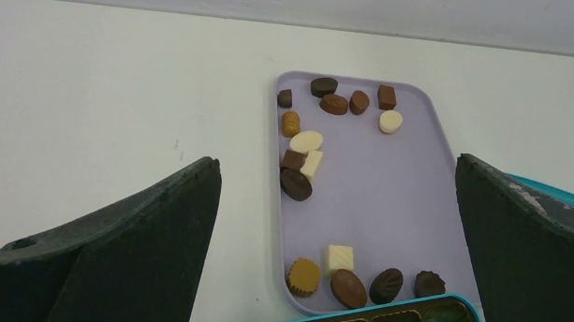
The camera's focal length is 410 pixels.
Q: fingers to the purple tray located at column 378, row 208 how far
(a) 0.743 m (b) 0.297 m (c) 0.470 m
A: (b)
